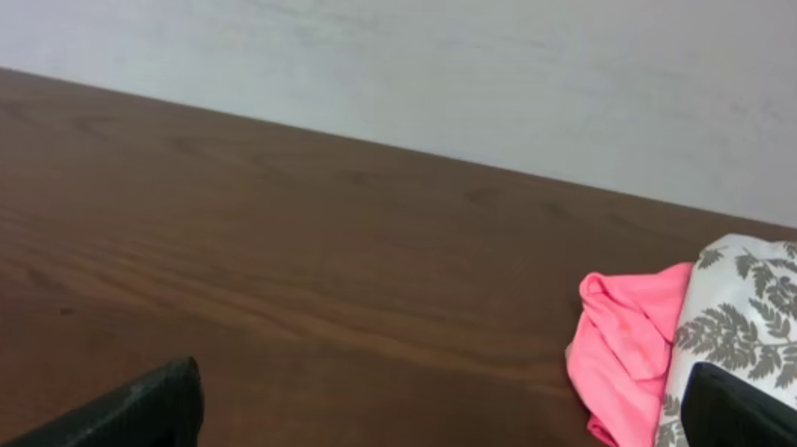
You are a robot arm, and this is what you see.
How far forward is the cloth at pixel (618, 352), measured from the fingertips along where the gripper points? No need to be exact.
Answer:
That'd be 183 millimeters.
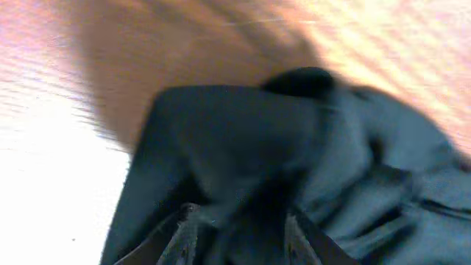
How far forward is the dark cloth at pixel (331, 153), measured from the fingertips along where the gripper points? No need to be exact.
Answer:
That'd be 77 millimeters.
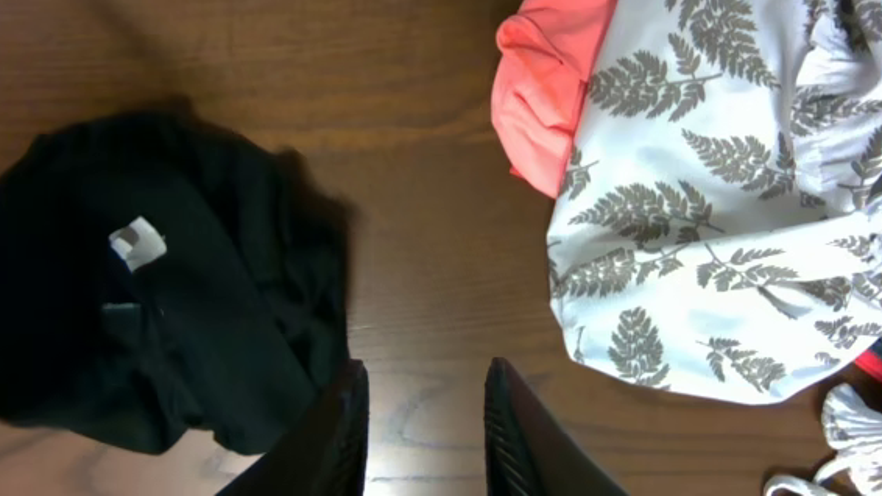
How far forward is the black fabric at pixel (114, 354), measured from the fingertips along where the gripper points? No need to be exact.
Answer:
That'd be 184 millimeters.
